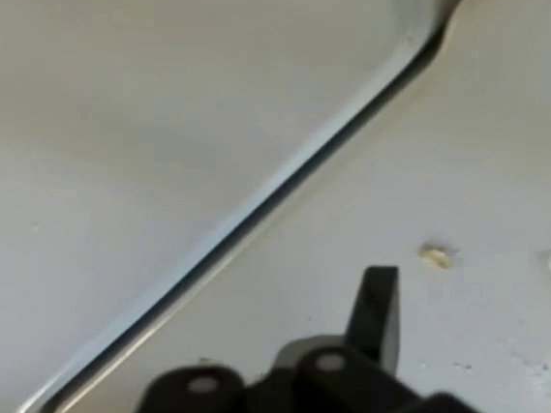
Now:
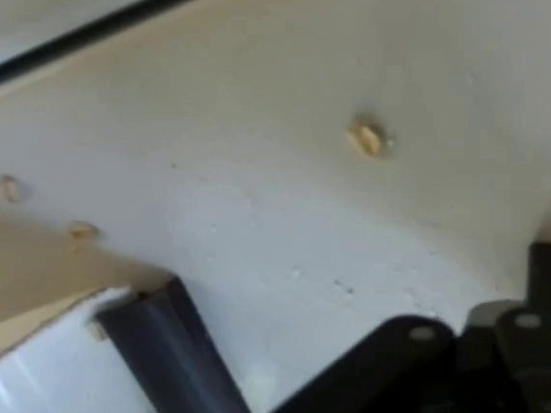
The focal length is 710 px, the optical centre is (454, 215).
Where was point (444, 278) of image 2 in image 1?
[538, 336]
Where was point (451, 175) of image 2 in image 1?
[513, 262]
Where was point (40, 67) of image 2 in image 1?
[199, 283]
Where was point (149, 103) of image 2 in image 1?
[277, 283]
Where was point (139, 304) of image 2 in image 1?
out of view
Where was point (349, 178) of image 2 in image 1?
[435, 288]
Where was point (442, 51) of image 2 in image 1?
[470, 178]
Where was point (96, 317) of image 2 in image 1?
out of view
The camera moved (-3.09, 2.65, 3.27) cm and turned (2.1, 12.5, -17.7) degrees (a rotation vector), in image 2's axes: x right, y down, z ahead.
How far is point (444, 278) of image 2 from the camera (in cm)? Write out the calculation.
In image 1: (538, 336)
Lens distortion: small
Without the rotation = (538, 336) rotated by (-2.1, -12.5, 17.7) degrees = (340, 359)
Parallax in x = 340 - 444 = -104 px
Pixels from centre = 340 - 454 = -114 px
Depth = (focal length * move right - pixels from centre * move ahead) / parallax = (710 * (-3.09) - (-114) * 3.27) / (-104) = (-2193.9 - (-372.78)) / (-104) = -1821.12 / (-104) = 17.5 cm
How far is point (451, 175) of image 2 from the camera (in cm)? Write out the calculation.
In image 1: (513, 262)
Lens distortion: small
Without the rotation = (513, 262) rotated by (-2.1, -12.5, 17.7) degrees = (338, 280)
Parallax in x = 338 - 451 = -113 px
Pixels from centre = 338 - 454 = -116 px
Depth = (focal length * move right - pixels from centre * move ahead) / parallax = (710 * (-3.09) - (-116) * 3.27) / (-113) = (-2193.9 - (-379.32)) / (-113) = -1814.58 / (-113) = 16.1 cm
